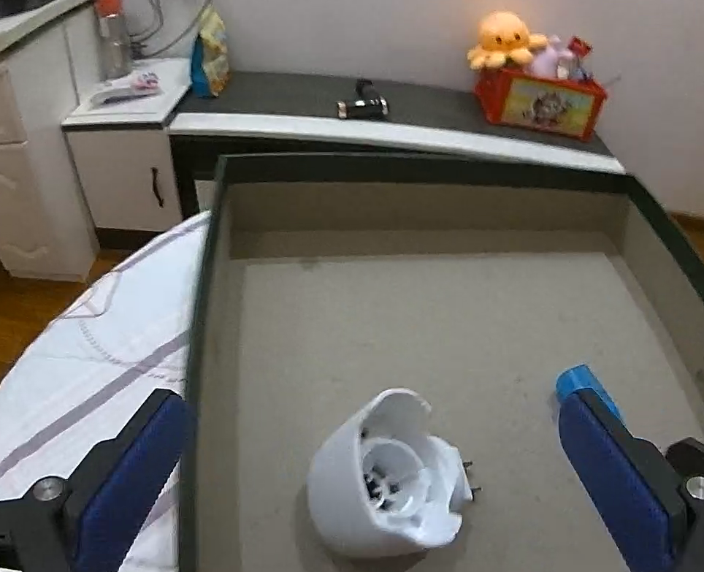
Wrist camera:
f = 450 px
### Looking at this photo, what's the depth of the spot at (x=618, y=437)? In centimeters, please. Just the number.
8.0

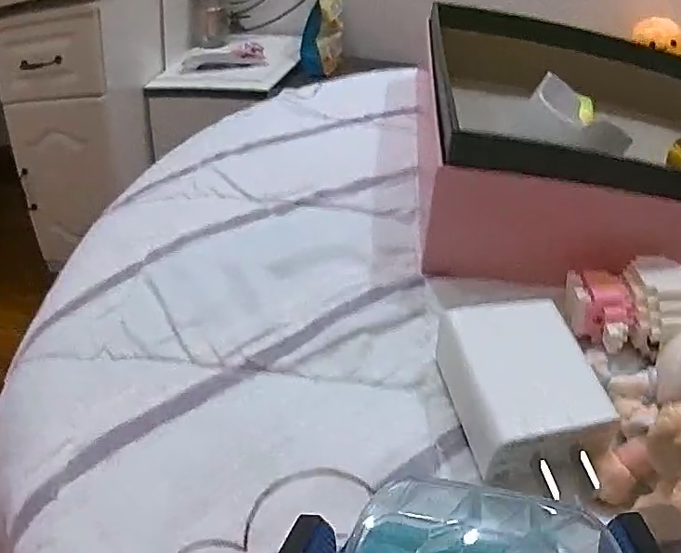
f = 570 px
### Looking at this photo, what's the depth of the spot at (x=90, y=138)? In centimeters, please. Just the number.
111.2

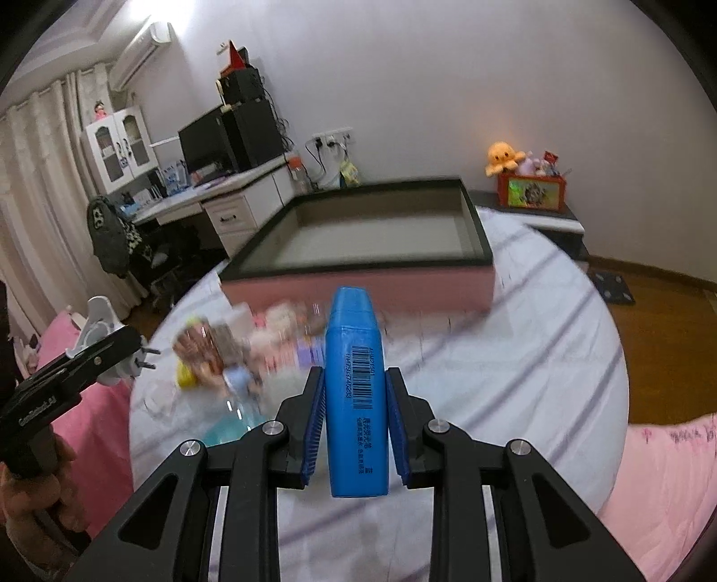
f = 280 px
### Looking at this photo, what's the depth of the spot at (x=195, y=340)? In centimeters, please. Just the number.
21.5

